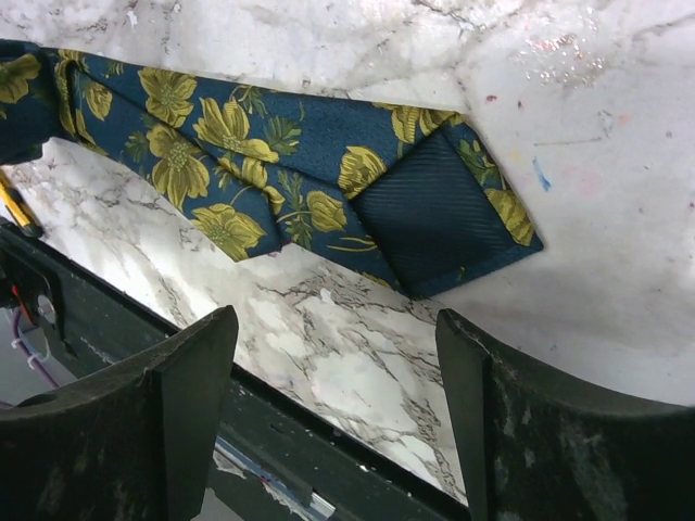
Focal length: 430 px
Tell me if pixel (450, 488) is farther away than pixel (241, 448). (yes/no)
no

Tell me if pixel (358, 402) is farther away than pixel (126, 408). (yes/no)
yes

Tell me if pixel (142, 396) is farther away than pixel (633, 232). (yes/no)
no

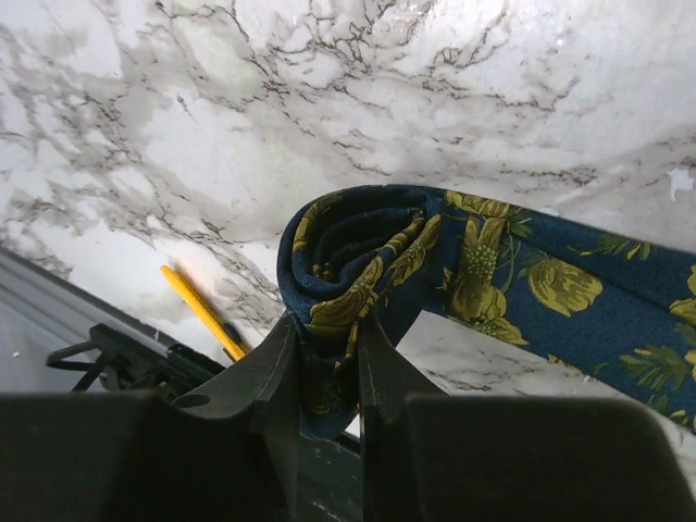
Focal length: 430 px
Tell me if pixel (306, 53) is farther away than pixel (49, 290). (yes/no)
no

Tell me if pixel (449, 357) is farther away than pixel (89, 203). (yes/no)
no

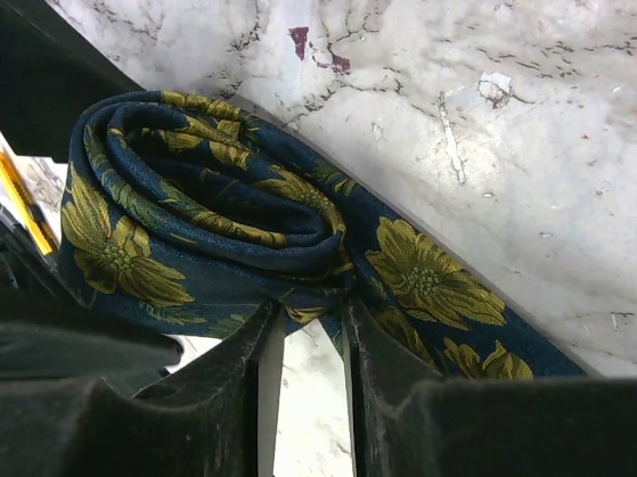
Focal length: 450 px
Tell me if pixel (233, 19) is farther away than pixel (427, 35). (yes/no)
yes

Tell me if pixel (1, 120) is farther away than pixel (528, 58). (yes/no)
yes

